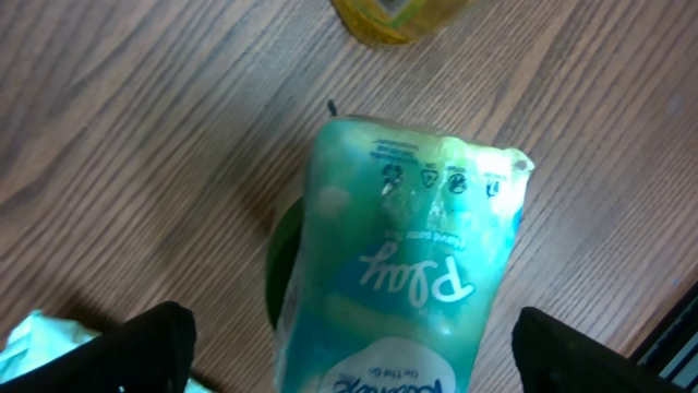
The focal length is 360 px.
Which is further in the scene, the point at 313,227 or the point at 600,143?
the point at 600,143

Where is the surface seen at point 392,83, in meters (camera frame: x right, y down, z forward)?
(0.022, -0.059, 0.184)

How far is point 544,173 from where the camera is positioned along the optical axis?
0.21 meters

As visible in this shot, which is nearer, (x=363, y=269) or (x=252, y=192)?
(x=363, y=269)

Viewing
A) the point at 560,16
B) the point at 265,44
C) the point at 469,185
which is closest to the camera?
the point at 469,185

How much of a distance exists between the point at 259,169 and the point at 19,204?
113 mm

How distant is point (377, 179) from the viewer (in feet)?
0.25

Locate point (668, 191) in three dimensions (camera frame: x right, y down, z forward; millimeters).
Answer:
(204, -4, 225)

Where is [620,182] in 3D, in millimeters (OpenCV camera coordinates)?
(168, -9, 218)

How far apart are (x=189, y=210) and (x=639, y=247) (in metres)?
0.28

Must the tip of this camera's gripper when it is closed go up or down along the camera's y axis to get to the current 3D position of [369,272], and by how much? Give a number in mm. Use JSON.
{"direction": "up", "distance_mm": 17}

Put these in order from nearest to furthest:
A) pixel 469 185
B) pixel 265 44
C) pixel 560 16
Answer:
pixel 469 185
pixel 265 44
pixel 560 16

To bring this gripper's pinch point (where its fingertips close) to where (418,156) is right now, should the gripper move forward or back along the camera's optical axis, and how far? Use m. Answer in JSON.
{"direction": "back", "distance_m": 0.019}

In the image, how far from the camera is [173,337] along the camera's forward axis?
8.8 cm

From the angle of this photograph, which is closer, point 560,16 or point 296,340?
point 296,340

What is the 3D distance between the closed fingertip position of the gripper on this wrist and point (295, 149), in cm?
10.9

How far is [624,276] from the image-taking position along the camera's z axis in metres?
0.23

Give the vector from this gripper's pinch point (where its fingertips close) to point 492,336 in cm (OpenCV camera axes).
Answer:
(9.3, 5.6, 13.2)

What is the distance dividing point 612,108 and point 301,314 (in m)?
0.22

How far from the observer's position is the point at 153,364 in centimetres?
8.1

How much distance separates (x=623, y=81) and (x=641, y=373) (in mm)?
206

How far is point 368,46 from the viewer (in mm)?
178

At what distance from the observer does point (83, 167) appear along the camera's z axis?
16.8cm

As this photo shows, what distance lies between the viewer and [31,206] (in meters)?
0.17

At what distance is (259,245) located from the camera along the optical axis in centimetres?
18.9

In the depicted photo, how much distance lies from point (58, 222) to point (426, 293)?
0.602 ft

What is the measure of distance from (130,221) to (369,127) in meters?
0.15
